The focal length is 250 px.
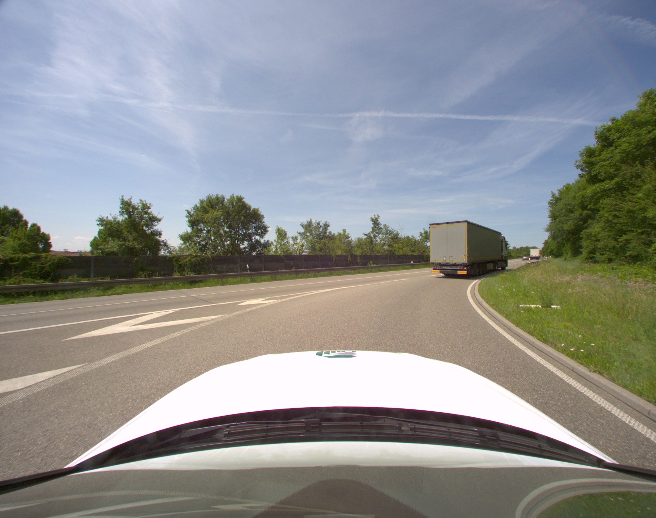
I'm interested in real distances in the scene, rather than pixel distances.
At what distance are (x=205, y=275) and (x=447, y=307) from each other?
46.9 feet

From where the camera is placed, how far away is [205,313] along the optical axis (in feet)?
23.4

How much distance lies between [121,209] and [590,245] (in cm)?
4451

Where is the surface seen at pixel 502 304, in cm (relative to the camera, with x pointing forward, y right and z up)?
(742, 513, -139)

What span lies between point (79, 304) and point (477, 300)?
15.5 m

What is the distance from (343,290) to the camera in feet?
38.3

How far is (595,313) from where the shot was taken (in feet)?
20.0

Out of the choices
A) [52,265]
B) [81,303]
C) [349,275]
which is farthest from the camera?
[349,275]

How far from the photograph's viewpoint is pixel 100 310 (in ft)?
26.5

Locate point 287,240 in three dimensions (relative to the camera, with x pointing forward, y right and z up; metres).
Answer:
(27.22, -4.98, 1.86)

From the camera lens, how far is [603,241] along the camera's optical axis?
22167mm

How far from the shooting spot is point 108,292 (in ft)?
41.3

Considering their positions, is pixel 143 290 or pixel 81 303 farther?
pixel 143 290

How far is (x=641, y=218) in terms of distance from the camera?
14034mm

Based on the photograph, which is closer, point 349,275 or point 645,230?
point 645,230

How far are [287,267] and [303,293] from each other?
36.8 ft

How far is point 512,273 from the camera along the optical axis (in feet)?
56.9

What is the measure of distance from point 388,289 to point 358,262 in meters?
16.3

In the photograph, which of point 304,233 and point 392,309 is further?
point 304,233

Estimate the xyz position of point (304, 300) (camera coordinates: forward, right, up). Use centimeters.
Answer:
(918, -106, -158)

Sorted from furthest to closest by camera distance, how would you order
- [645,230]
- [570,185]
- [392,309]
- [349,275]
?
[570,185] → [349,275] → [645,230] → [392,309]

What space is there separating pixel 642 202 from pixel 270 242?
30.4 meters

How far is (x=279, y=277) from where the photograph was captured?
65.5ft
